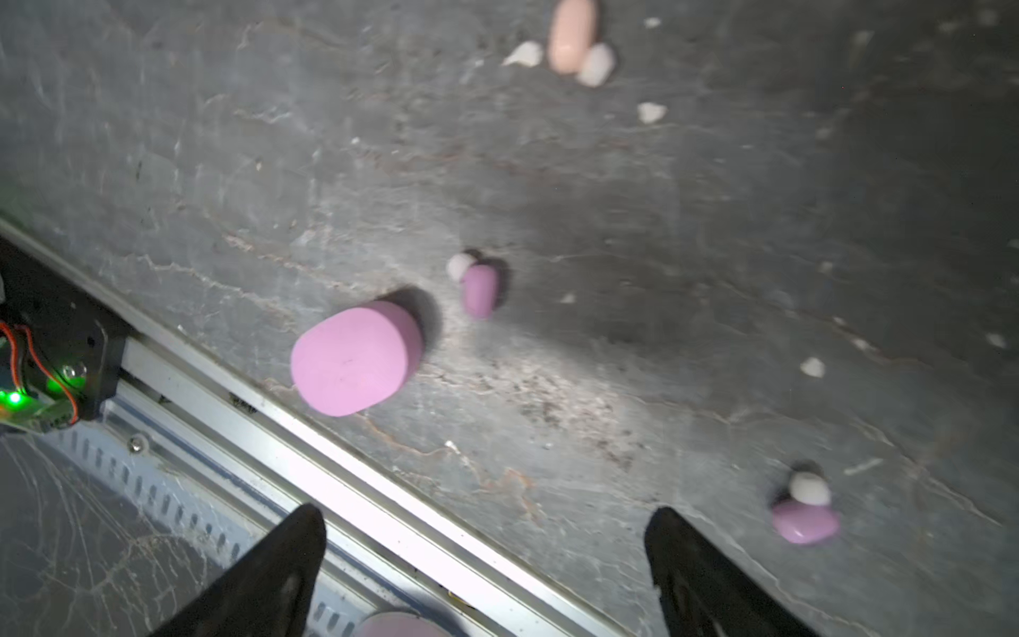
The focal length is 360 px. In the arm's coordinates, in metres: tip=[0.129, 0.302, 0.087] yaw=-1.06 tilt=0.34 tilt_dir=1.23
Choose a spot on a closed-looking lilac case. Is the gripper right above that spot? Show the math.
Closed-looking lilac case: pixel (356, 359)
Where the gripper would land: (521, 396)
Offset right in the image: about -0.067 m
Offset up in the image: about 0.022 m
Image right, in the arm's axes = (cos(yaw), sin(yaw)) = (cos(-1.06), sin(-1.06)) = (0.489, -0.872)
Image up, in the arm's axes = (-sin(yaw), cos(yaw)) = (0.872, 0.489)
Move = offset right * image right + offset up * image up = -0.067 * (0.489, -0.872) + 0.022 * (0.872, 0.489) = (-0.014, 0.069) m
Goal = tip + move = (0.129, 0.302) + (-0.014, 0.069) = (0.115, 0.371) m
Length of the move = sqrt((-0.014)^2 + 0.069^2) = 0.070 m
Lined up (within 0.02 m)? 0.070 >= 0.02, so no
